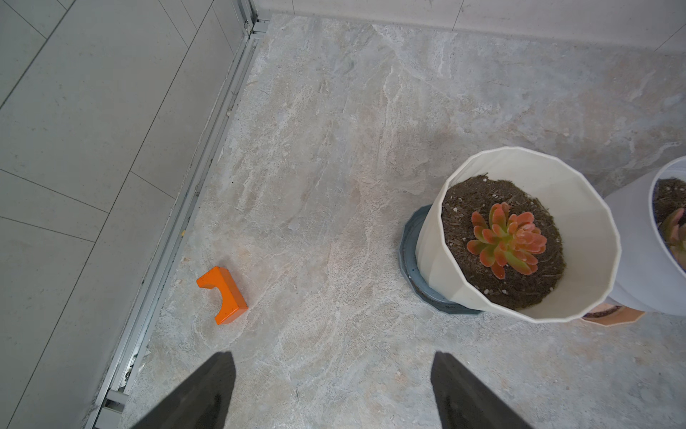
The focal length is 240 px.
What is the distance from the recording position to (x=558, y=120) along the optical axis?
0.364 meters

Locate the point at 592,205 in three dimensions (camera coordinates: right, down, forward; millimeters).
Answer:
(214, -15, 198)

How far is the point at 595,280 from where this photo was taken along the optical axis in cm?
18.3

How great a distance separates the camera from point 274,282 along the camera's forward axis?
31.5 centimetres

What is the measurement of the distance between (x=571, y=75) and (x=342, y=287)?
0.484 m

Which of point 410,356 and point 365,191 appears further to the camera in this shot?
point 365,191

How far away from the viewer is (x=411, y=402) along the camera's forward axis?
0.889 ft

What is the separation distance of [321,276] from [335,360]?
95 millimetres

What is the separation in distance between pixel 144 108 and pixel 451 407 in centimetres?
43.4

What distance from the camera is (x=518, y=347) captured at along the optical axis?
28.1 cm

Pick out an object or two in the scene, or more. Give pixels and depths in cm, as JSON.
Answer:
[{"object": "cream pot", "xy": [579, 207], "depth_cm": 20.8}, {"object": "orange block", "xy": [225, 291], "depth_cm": 28.6}]

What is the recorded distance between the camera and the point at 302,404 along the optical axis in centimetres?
27.4

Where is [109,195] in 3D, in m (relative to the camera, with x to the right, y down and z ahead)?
(-0.280, -0.035, 0.299)

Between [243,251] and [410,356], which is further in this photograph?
[243,251]

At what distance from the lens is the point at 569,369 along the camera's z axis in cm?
27.3

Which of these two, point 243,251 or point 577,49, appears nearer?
point 243,251

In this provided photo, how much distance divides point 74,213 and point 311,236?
10.50 inches

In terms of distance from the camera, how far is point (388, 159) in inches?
14.13
